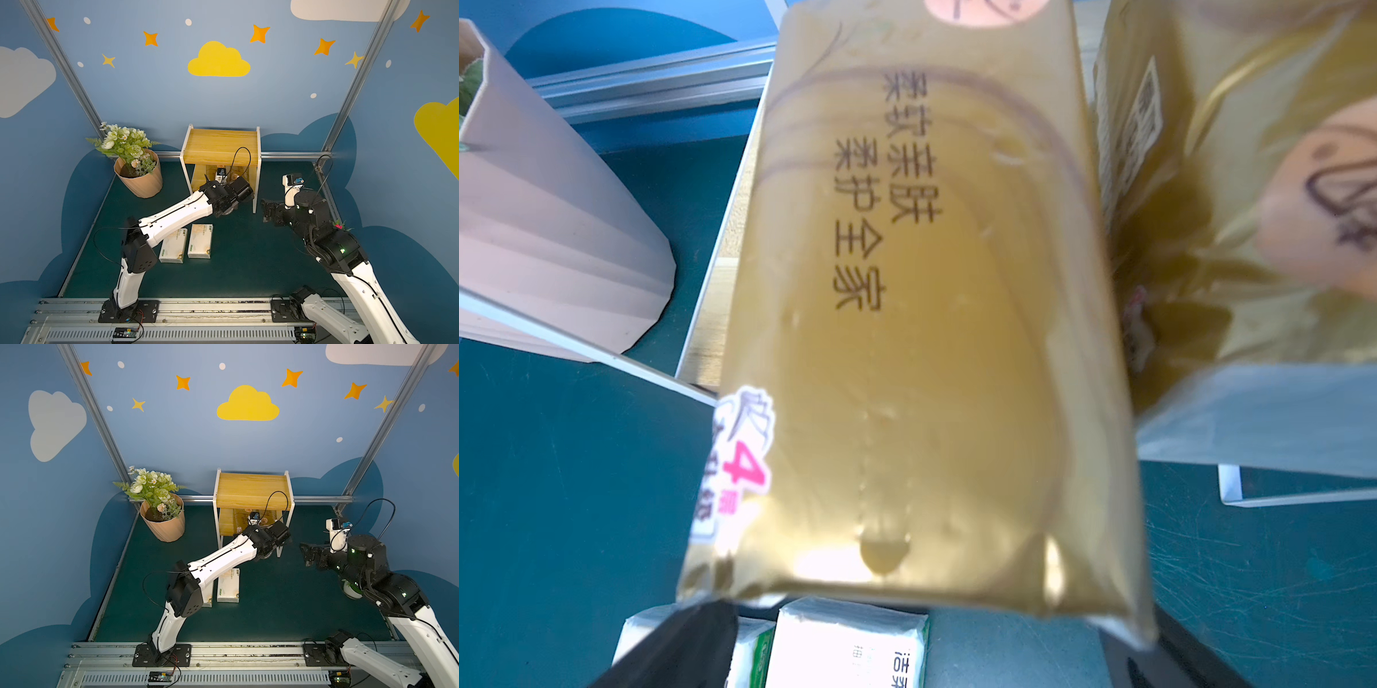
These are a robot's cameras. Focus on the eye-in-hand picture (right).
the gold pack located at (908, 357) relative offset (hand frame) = Left: 0 centimetres, then up: 6 centimetres, then back: 0 centimetres.
